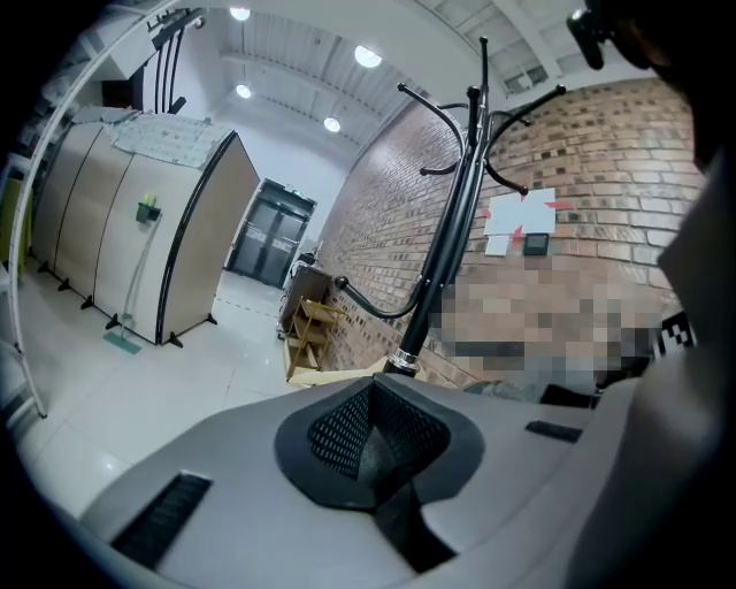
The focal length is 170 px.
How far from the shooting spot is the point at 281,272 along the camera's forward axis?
404.0cm

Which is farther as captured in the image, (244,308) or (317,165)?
(317,165)

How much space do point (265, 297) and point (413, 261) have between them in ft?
10.433

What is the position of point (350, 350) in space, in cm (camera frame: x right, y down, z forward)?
(-14.5, 41.9, 124.9)

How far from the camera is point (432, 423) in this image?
0.061 metres

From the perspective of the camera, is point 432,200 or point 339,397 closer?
point 339,397

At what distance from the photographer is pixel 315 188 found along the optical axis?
4061 millimetres

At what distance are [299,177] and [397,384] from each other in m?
5.188

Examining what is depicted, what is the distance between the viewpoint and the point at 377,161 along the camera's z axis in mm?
2416

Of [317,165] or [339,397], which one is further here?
[317,165]

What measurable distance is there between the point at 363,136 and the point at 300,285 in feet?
15.580

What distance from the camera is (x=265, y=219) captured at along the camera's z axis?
145.03 inches

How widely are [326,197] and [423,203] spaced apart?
157.82 inches

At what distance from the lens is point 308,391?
8.4 centimetres

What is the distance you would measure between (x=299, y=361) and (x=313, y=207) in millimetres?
3965

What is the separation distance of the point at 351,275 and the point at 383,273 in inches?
21.86

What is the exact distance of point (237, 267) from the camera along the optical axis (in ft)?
11.726

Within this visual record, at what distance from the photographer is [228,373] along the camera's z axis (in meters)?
1.057

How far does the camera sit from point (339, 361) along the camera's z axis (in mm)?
1311

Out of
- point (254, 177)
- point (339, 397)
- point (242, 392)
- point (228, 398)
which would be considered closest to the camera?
point (339, 397)

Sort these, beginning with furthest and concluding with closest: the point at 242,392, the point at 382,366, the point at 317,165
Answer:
the point at 317,165 → the point at 242,392 → the point at 382,366

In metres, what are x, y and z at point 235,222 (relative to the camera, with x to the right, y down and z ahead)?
(-1.335, -0.711, 1.396)

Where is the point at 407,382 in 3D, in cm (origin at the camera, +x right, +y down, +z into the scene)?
(2.2, 5.2, 9.4)
